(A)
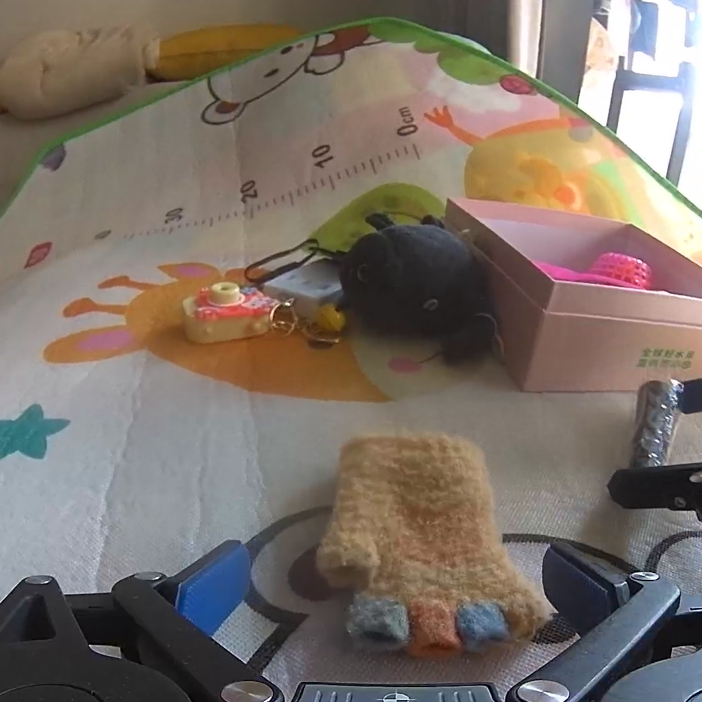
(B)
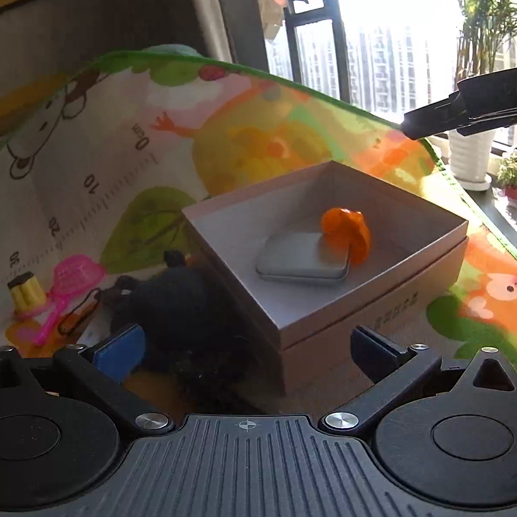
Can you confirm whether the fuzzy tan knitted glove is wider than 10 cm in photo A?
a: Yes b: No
b
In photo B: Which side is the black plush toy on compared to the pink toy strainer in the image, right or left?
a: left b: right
b
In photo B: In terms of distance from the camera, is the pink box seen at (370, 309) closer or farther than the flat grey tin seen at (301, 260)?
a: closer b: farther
a
